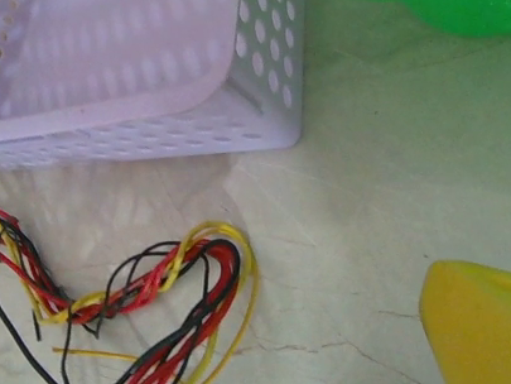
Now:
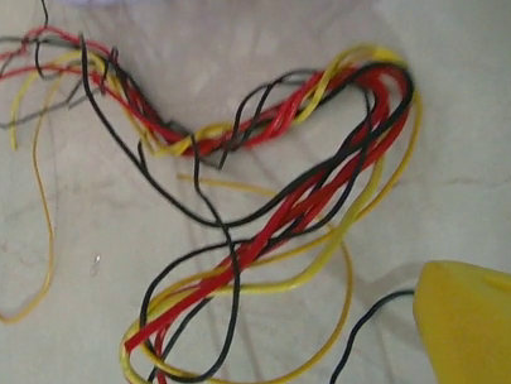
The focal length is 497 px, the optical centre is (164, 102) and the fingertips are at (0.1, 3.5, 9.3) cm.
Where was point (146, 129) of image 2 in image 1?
[38, 296]
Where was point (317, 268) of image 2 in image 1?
out of view
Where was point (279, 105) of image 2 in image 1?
[146, 275]
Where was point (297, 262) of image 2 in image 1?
out of view
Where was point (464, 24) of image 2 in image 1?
[288, 204]
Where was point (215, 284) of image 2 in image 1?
out of view
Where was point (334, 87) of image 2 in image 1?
[190, 259]
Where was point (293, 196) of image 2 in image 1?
[139, 373]
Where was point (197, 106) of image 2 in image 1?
[85, 271]
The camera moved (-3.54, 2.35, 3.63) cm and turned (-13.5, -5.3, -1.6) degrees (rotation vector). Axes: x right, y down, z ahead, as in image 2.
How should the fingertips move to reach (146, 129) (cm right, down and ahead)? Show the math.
In image 1: (38, 296)
Lens distortion: small
With the camera's turn undone = (38, 296) rotated by (13.5, 5.3, 1.6) degrees = (89, 165)
Shift in x = 89 - 146 = -57 px
Pixels from centre = 89 - 164 = -75 px
Depth = (focal length · move right - pixels from centre · move ahead) / shift = (497 · (-3.54) - (-75) · 3.63) / (-57) = (-1759.38 - (-272.25)) / (-57) = -1487.13 / (-57) = 26.1 cm
Right of the camera = (x - centre x) · depth / focal length = (146 - 164) · 26.1 / 497 = -0.9 cm
Down from the camera = (y - centre y) · depth / focal length = (129 - 102) · 26.1 / 497 = 1.4 cm
Offset = (right, down, depth) - fingertips = (-0.9, 1.4, 26.1) - (0.1, 3.5, 9.3) = (-1.0, -2.1, 16.8) cm
Between the fingers? no
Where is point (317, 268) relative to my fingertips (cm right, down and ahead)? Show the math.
In image 1: out of view, so can't triangulate
Depth ≈ 17.4 cm
Right of the camera = (x - centre x) · depth / focal length = (317 - 164) · 17.4 / 497 = 5.4 cm
Down from the camera = (y - centre y) · depth / focal length = (268 - 102) · 17.4 / 497 = 5.8 cm
Offset = (right, down, depth) - fingertips = (5.4, 5.8, 17.4) - (0.1, 3.5, 9.3) = (5.3, 2.3, 8.1) cm
Between the fingers? no
